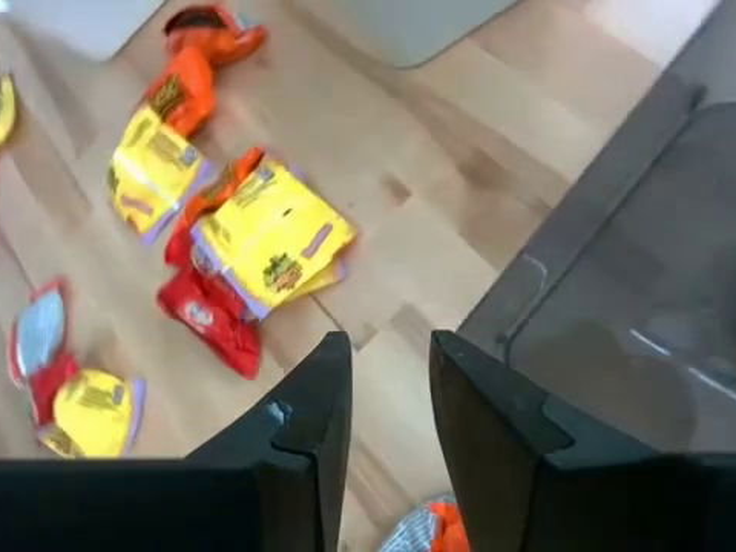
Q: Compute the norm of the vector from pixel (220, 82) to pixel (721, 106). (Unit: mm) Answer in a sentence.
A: The actual distance between pixel (220, 82) and pixel (721, 106) is close to 307 mm.
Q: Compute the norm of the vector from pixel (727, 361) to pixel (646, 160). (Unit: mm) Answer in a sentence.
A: The actual distance between pixel (727, 361) and pixel (646, 160) is close to 101 mm.
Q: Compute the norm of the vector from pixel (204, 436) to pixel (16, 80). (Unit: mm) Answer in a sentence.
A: The actual distance between pixel (204, 436) and pixel (16, 80) is close to 383 mm.
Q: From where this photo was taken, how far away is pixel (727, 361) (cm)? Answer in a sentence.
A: From where the picture was taken, pixel (727, 361) is about 22.6 cm away.
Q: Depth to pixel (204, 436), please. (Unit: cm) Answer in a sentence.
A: From the viewpoint of this photo, pixel (204, 436) is 31.8 cm away.
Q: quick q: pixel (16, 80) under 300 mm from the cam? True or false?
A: False.
